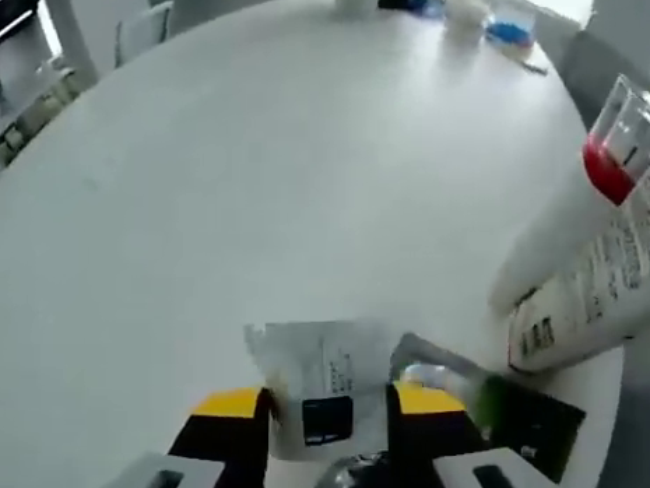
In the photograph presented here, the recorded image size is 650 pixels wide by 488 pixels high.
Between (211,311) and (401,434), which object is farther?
(211,311)

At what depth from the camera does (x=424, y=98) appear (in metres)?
0.336

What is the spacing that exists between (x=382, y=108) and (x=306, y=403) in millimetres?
318

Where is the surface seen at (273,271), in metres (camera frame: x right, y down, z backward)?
(-0.036, 0.019, -0.202)

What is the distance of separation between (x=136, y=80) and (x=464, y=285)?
73.2cm

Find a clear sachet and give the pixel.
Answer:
(309,379)

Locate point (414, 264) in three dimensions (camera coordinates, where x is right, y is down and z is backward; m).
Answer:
(0.062, 0.014, -0.200)

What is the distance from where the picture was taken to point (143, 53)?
67.0cm

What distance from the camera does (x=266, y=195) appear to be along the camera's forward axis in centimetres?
24.4

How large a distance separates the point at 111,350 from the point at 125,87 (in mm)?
614

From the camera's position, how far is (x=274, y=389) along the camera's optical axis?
4.33 inches

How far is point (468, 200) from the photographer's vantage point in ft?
0.763

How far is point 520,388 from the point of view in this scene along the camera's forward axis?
141mm

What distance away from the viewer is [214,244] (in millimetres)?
218

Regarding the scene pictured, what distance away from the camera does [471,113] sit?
0.318m

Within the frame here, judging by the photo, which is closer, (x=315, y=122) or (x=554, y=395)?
(x=554, y=395)

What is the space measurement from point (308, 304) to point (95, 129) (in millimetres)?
505
